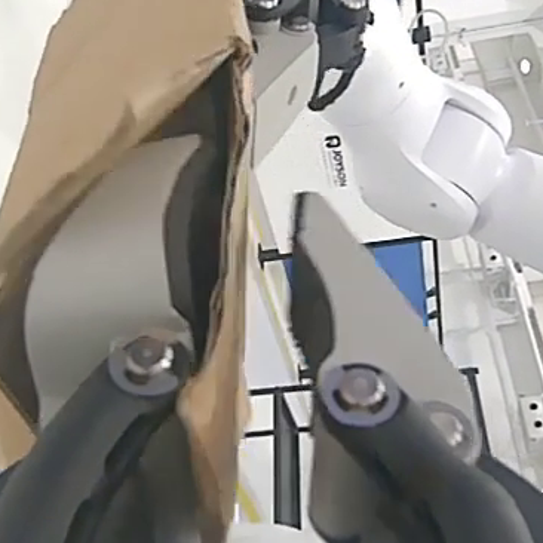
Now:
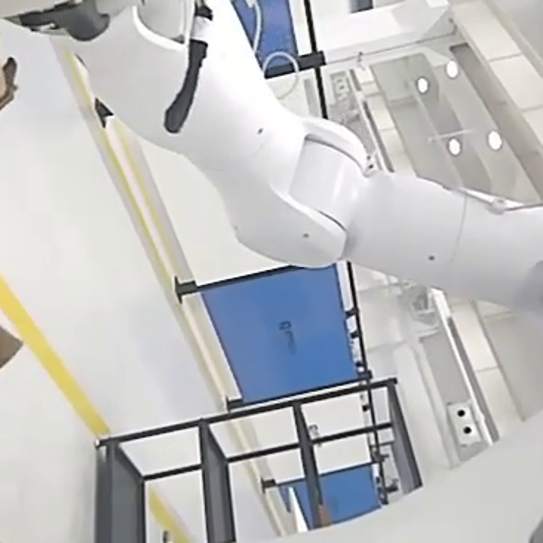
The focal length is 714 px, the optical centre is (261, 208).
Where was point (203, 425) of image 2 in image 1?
[279, 392]
